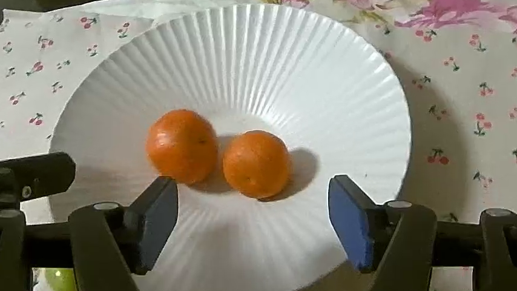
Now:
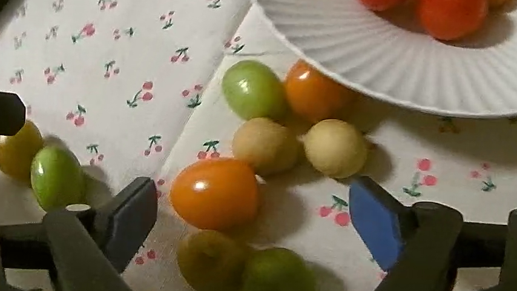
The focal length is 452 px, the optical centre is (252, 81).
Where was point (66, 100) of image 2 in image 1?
out of view
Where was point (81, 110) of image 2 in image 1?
out of view
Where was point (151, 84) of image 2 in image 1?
hidden
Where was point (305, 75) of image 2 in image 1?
hidden
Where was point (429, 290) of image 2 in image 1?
on the gripper
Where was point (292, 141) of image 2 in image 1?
out of view
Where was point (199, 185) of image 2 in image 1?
out of view
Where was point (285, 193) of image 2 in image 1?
out of view
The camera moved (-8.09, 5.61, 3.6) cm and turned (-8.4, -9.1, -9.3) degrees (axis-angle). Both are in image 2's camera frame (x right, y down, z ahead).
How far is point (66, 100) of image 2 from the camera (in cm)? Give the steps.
Same point in image 1: out of view, so can't triangulate
Estimated depth ≈ 25.5 cm
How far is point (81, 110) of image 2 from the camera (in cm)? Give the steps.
Same point in image 1: out of view, so can't triangulate
Estimated depth ≈ 24.9 cm
